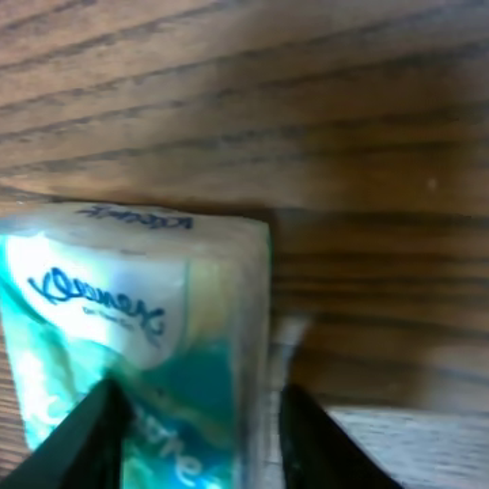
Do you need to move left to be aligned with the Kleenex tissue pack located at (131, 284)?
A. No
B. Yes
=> B. Yes
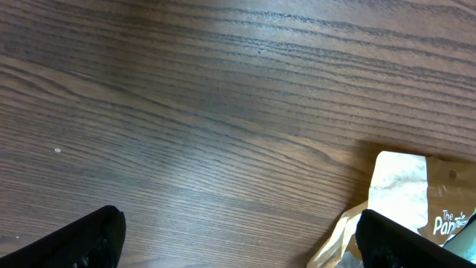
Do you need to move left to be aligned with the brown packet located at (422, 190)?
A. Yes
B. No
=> B. No
